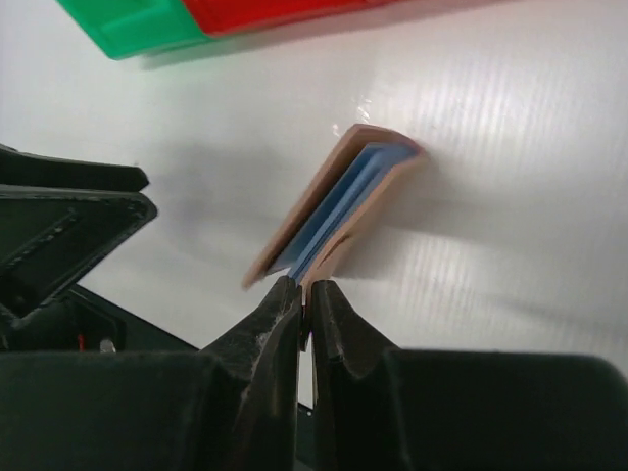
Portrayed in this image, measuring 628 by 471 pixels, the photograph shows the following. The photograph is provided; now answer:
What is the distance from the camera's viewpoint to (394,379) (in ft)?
0.108

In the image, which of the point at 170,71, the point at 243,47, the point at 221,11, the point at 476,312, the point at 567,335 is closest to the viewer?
the point at 567,335

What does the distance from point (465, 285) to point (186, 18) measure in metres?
0.242

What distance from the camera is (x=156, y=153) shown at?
0.350 metres

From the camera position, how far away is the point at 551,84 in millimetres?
193

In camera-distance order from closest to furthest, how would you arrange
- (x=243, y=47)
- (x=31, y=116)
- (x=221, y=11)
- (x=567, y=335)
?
(x=567, y=335), (x=221, y=11), (x=243, y=47), (x=31, y=116)

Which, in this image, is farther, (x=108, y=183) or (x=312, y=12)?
(x=108, y=183)

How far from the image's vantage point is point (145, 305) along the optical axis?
0.386m

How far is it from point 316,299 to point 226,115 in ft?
0.743

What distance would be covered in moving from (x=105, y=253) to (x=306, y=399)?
0.178 metres

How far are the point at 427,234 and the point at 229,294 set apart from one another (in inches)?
6.61

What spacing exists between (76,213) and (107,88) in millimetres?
246

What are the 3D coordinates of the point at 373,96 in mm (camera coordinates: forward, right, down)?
(241, 36, -83)

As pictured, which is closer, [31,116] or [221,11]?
[221,11]

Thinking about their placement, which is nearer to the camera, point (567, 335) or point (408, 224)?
point (567, 335)

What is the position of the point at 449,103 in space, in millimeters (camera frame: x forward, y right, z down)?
(219, 74, -72)

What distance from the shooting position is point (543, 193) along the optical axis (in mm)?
200

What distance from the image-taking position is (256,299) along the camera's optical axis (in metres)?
0.309

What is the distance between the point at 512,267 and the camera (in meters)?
0.211

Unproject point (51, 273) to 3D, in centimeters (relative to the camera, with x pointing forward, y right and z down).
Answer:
(18.5, -12.1, 1.8)

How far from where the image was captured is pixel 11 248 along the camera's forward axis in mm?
174

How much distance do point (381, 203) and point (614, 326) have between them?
0.433 ft

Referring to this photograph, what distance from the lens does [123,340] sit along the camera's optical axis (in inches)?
16.18
